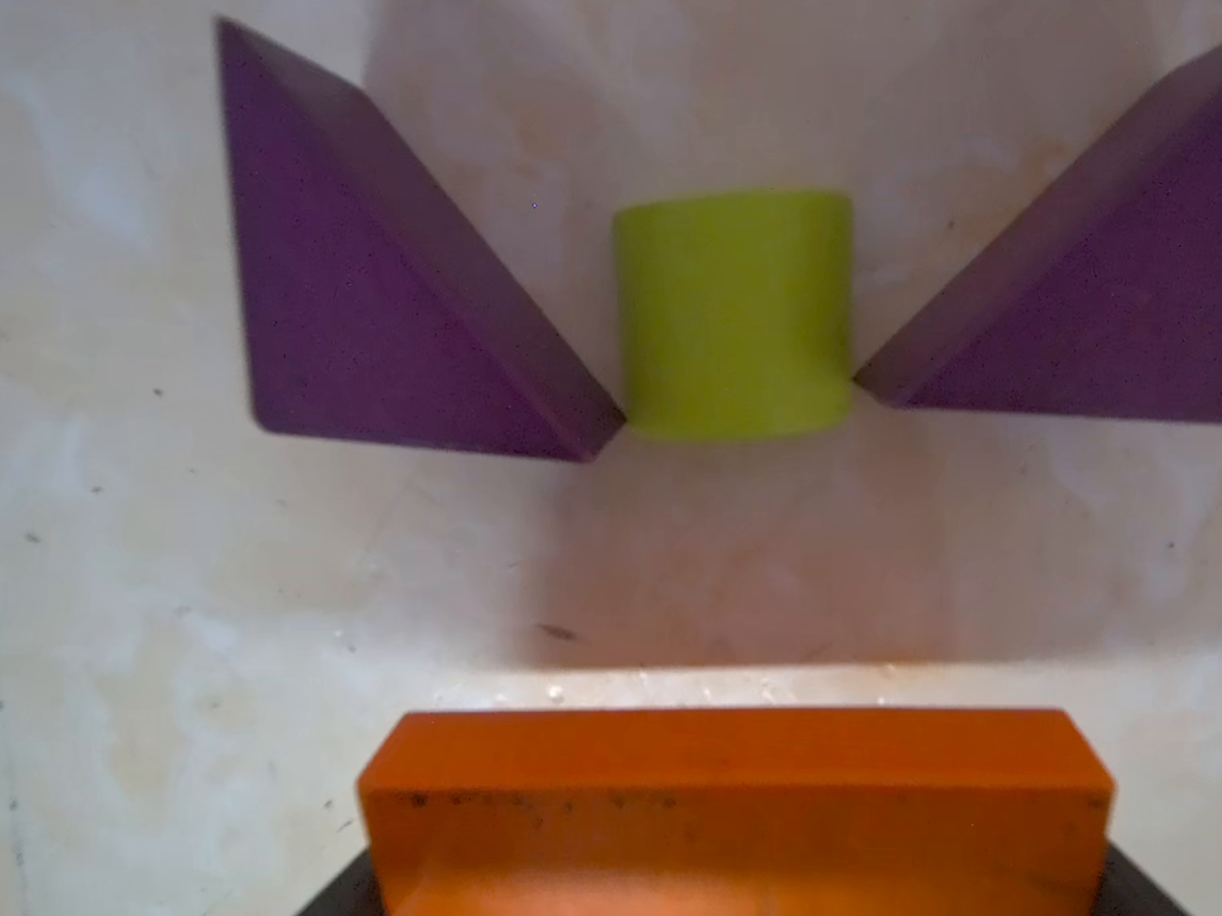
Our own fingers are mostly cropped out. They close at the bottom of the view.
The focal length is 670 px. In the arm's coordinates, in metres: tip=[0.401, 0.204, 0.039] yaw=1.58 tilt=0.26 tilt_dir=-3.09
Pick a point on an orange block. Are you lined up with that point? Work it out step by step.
Orange block: at (620, 840)
Spot straight below the gripper: (710, 886)
Gap right in the image ~ -0.010 m
Gap up in the image ~ 0.018 m
Image right, in the arm's axes = (cos(yaw), sin(yaw)) = (cos(1.58), sin(1.58)) = (-0.009, 1.000)
Image up, in the arm's axes = (-sin(yaw), cos(yaw)) = (-1.000, -0.009)
Move = gap right * image right + gap up * image up = -0.010 * (-0.009, 1.000) + 0.018 * (-1.000, -0.009) = (-0.018, -0.010) m
Target = tip + move = (0.401, 0.204) + (-0.018, -0.010) = (0.383, 0.194) m
Length of the move = sqrt((-0.018)**2 + (-0.010)**2) = 0.021 m
Lined up (within 0.02 m)? 0.021 >= 0.02, so no
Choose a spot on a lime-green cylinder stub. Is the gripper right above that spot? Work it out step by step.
Lime-green cylinder stub: at (734, 266)
Spot straight below the gripper: (710, 886)
Gap right in the image ~ 0.004 m
Gap up in the image ~ 0.080 m
Image right, in the arm's axes = (cos(yaw), sin(yaw)) = (cos(1.58), sin(1.58)) = (-0.009, 1.000)
Image up, in the arm's axes = (-sin(yaw), cos(yaw)) = (-1.000, -0.009)
Move = gap right * image right + gap up * image up = 0.004 * (-0.009, 1.000) + 0.080 * (-1.000, -0.009) = (-0.080, 0.003) m
Target = tip + move = (0.401, 0.204) + (-0.080, 0.003) = (0.321, 0.207) m
Length of the move = sqrt((-0.080)**2 + 0.003**2) = 0.080 m
Lined up (within 0.02 m)? 0.080 >= 0.02, so no
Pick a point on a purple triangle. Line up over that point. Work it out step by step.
Purple triangle: at (401, 345)
Spot straight below the gripper: (710, 886)
Gap right in the image ~ -0.036 m
Gap up in the image ~ 0.069 m
Image right, in the arm's axes = (cos(yaw), sin(yaw)) = (cos(1.58), sin(1.58)) = (-0.009, 1.000)
Image up, in the arm's axes = (-sin(yaw), cos(yaw)) = (-1.000, -0.009)
Move = gap right * image right + gap up * image up = -0.036 * (-0.009, 1.000) + 0.069 * (-1.000, -0.009) = (-0.069, -0.037) m
Target = tip + move = (0.401, 0.204) + (-0.069, -0.037) = (0.332, 0.167) m
Length of the move = sqrt((-0.069)**2 + (-0.037)**2) = 0.078 m
Lined up before the move (within 0.02 m)? 0.078 >= 0.02, so no
